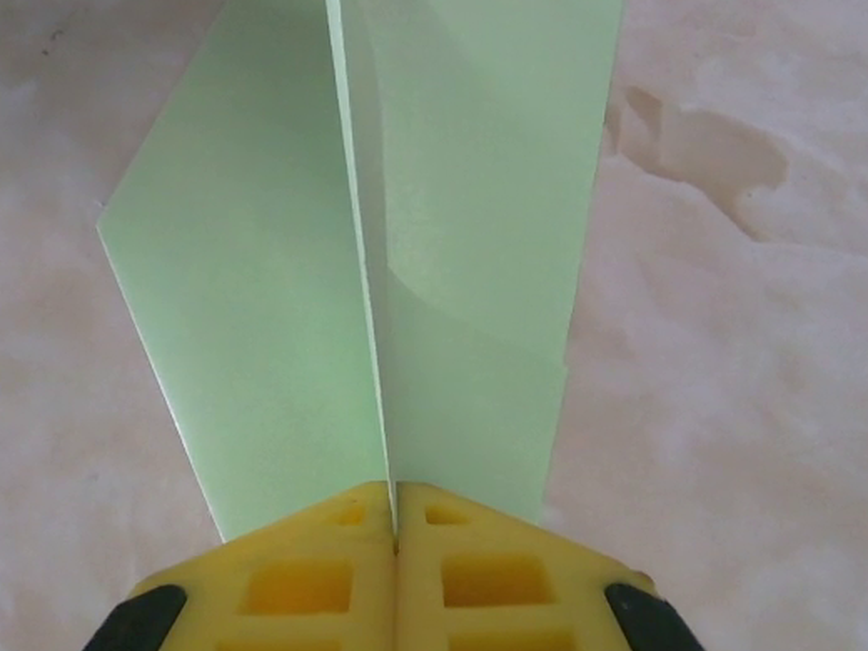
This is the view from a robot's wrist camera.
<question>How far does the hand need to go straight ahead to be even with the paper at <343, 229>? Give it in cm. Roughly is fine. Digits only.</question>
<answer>6</answer>
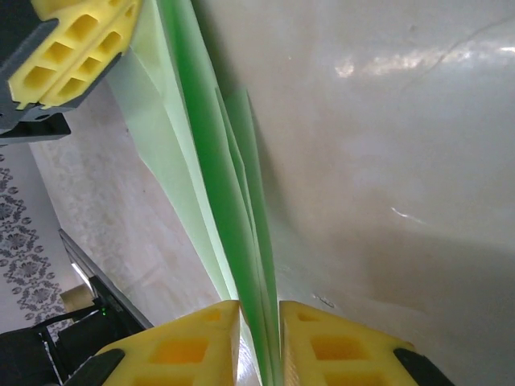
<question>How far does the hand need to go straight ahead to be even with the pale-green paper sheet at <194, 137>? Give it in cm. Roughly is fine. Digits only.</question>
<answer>4</answer>
